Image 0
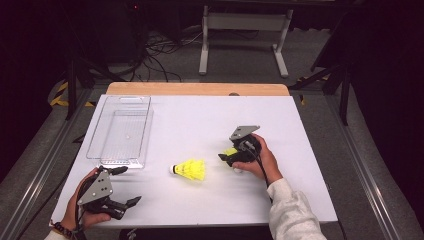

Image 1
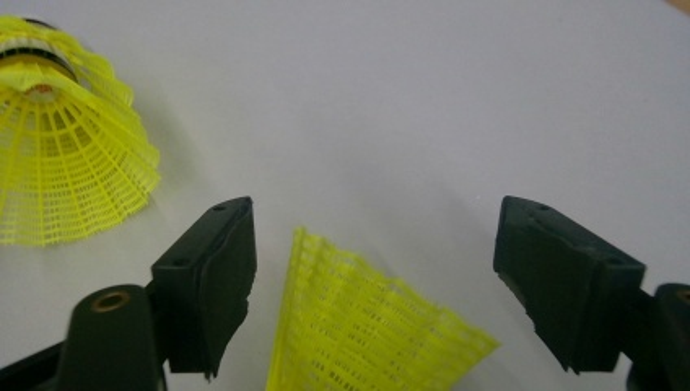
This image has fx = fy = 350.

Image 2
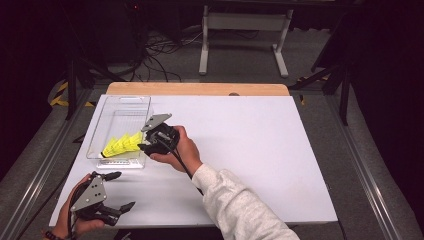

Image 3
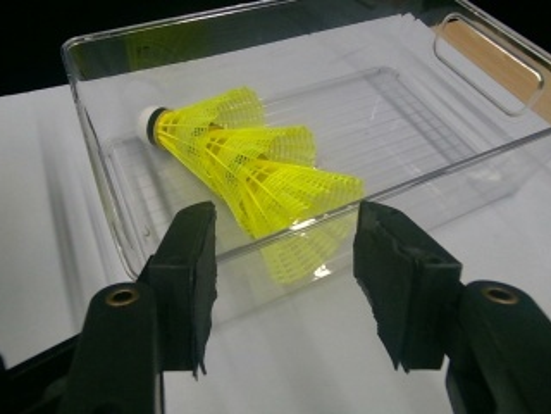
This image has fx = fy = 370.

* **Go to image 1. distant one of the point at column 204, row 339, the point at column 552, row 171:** The point at column 552, row 171.
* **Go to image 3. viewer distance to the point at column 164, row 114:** 0.234 m.
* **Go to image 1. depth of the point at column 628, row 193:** 0.160 m.
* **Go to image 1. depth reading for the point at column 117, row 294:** 0.064 m.
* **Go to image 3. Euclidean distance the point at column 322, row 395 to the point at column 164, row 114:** 0.184 m.
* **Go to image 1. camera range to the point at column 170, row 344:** 0.064 m.
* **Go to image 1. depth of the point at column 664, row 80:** 0.197 m.
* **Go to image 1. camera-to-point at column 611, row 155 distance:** 0.169 m.
